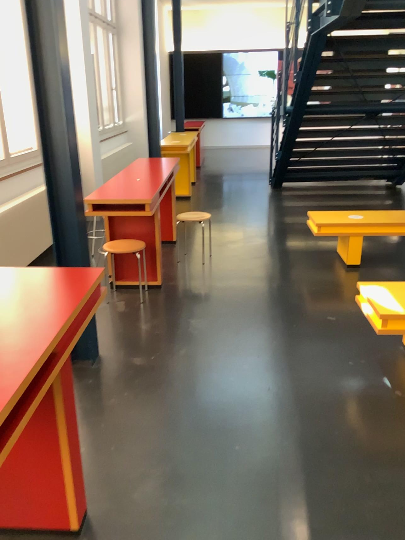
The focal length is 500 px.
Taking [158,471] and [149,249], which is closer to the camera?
[158,471]

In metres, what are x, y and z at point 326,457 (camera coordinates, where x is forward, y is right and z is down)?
(2.32, 0.57, 0.87)

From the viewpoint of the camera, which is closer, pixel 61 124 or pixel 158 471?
pixel 158 471

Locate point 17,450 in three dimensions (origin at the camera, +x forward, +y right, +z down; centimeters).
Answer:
(177, -66, 64)

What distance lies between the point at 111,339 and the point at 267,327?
43.7 inches

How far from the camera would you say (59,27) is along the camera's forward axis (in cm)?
259

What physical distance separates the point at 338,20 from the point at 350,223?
1.74 meters

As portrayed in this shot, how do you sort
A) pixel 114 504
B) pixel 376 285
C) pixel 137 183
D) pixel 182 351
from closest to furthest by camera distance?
1. pixel 114 504
2. pixel 376 285
3. pixel 182 351
4. pixel 137 183

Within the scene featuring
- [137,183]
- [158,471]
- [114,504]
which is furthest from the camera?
[137,183]

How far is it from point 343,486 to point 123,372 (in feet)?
4.77

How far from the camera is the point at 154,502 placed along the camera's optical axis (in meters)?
2.07

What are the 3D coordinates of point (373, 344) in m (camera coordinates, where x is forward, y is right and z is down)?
(3.35, 1.14, 0.49)

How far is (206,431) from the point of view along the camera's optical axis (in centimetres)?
251

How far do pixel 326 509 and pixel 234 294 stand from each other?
2314mm

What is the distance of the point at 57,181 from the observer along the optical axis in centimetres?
280

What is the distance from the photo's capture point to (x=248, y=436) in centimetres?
247

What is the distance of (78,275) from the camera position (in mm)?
2077

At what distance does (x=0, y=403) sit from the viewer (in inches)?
48.8

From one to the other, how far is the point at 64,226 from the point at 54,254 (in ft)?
0.65

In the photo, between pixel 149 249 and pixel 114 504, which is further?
pixel 149 249

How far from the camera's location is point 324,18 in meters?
3.94

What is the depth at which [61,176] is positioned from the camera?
2789 mm

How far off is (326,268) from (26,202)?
9.47 ft
